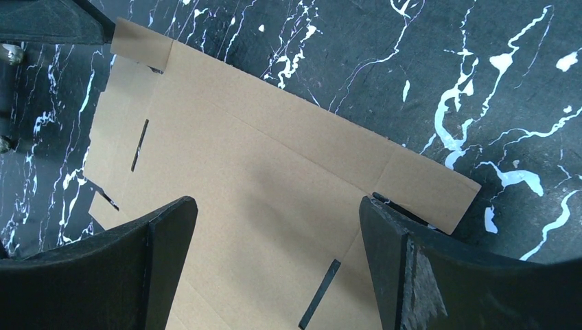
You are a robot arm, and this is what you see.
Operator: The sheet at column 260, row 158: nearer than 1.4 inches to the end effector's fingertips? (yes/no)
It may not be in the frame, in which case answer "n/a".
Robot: no
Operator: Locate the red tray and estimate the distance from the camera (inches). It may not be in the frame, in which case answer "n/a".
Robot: n/a
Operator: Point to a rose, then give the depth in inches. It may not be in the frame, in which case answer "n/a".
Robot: n/a
